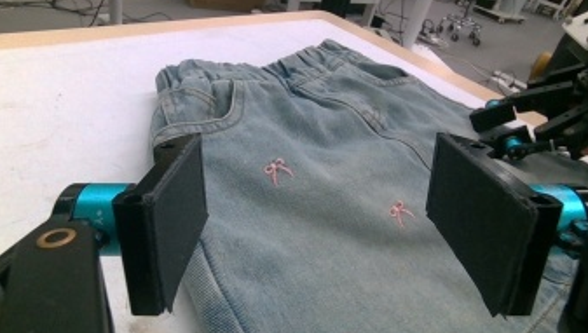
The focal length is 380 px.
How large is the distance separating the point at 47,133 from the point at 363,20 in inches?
108.93

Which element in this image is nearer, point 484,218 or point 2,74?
point 484,218

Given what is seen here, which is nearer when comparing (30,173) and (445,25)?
(30,173)

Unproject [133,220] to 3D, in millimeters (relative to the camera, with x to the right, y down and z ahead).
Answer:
(-32, 11, 75)

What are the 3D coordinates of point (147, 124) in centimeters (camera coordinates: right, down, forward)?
(-11.1, -3.2, 28.4)

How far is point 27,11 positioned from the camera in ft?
6.07

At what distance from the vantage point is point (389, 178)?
27.6 cm

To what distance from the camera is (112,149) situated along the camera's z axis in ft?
0.83

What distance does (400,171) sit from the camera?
28.6 cm

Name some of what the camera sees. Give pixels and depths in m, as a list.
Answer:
- skirt (325, 183): 0.248 m

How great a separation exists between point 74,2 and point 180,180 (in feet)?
8.17

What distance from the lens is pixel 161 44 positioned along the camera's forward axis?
39.9cm

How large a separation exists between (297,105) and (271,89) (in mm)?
24

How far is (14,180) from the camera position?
0.697ft

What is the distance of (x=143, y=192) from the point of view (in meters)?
0.08

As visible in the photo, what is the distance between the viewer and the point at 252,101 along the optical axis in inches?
11.28

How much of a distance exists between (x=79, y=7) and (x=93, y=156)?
2244mm

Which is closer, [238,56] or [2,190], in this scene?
[2,190]
